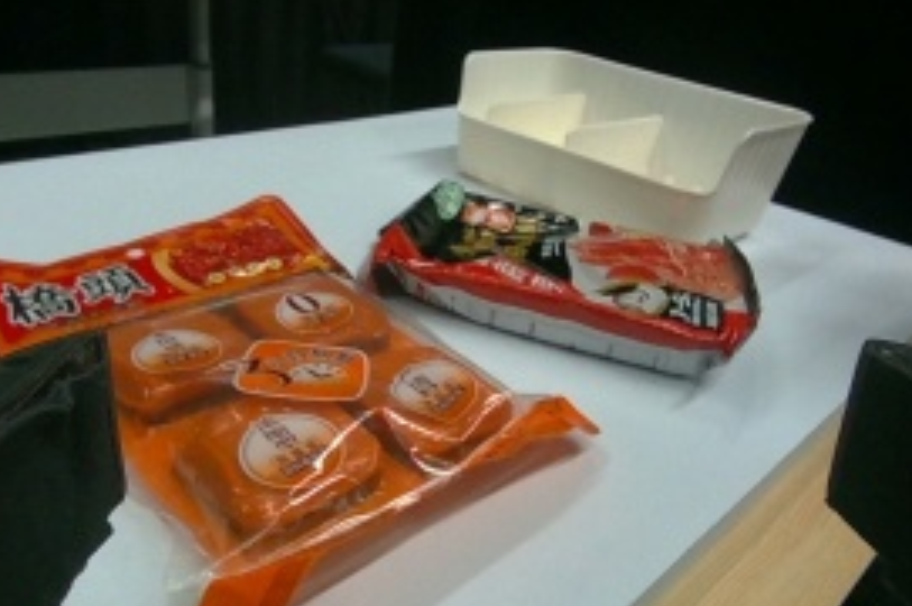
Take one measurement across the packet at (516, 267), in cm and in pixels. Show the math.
Physical size ≈ 19.5 cm
Opposite edges: (379, 239), (758, 319)
Size in pixels = sqrt((758 - 379)^2 + (319 - 239)^2) = 387 px
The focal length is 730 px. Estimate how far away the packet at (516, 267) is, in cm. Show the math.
Distance = focal length * physical size / size in pixels = 730 * 19.5 / 387 = 36.8 cm
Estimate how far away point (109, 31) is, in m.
1.989
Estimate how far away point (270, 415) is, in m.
0.257
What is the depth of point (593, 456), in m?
0.302
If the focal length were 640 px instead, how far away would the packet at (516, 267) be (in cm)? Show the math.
Distance = focal length * physical size / size in pixels = 640 * 19.5 / 387 = 32.2 cm
